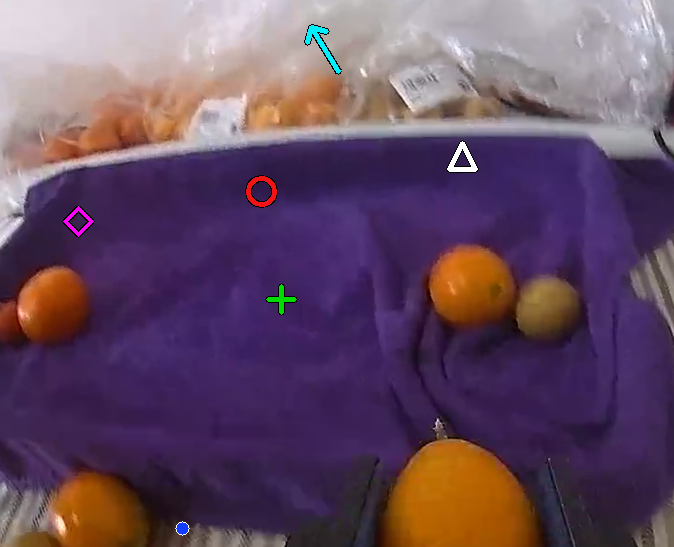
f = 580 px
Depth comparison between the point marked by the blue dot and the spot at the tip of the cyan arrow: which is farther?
the spot at the tip of the cyan arrow
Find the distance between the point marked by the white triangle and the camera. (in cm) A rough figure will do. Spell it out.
thirty centimetres
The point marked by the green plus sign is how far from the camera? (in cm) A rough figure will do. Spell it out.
twenty-six centimetres
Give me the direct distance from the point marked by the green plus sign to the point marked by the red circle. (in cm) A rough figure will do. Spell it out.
ten centimetres
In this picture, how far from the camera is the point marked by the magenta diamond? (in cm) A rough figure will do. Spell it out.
thirty-five centimetres
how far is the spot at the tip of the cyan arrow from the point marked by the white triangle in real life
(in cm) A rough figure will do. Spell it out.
twenty centimetres
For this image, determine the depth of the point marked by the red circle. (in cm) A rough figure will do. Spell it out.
thirty-three centimetres
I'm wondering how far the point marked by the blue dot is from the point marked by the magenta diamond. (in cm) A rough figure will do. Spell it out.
twenty-three centimetres
